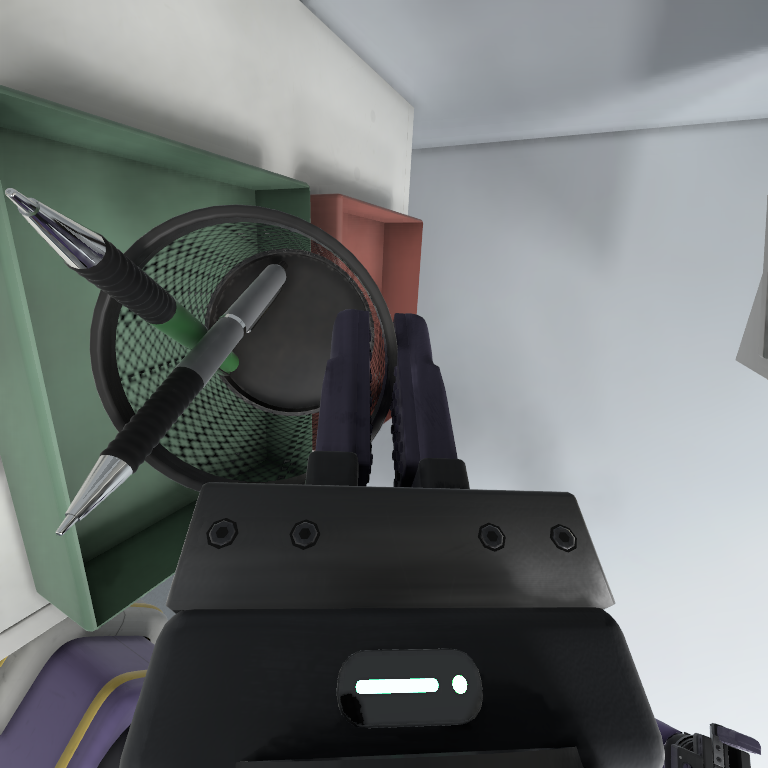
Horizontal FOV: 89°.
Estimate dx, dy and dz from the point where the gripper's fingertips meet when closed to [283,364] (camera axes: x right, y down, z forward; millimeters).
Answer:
(-50, 7, 73)

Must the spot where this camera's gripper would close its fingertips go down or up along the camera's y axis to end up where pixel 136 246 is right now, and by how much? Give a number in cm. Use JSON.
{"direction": "up", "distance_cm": 1.7}

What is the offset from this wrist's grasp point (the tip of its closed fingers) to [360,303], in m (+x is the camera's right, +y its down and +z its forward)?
(-0.010, -0.024, 0.070)

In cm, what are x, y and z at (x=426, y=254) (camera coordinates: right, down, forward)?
(8.8, -26.7, 80.8)

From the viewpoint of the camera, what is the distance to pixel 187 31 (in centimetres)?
26.1

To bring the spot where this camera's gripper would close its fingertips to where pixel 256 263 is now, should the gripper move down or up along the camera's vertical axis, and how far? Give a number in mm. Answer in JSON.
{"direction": "up", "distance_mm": 41}

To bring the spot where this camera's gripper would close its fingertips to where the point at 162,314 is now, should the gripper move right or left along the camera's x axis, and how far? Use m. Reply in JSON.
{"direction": "left", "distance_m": 0.058}

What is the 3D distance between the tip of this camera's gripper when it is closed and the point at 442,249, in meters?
0.718

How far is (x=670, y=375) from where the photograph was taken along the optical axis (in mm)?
666

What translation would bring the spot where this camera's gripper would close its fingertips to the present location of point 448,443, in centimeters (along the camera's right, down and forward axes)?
(1.7, 3.1, -3.8)

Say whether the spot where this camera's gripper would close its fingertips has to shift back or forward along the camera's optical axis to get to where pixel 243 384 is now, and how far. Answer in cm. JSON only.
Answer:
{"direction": "forward", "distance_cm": 7.3}

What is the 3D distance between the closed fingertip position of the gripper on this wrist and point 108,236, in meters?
0.210

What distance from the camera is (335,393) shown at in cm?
9.7

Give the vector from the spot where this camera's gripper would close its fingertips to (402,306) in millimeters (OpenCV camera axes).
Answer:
(28, -92, 424)

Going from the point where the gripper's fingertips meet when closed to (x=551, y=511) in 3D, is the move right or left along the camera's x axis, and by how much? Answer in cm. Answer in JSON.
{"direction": "right", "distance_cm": 3.2}

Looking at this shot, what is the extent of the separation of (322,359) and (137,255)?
0.363 ft

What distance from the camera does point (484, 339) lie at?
79.6cm

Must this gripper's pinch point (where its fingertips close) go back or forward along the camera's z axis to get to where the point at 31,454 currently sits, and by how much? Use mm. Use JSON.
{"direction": "forward", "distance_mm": 60}

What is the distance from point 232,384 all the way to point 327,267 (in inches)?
2.97
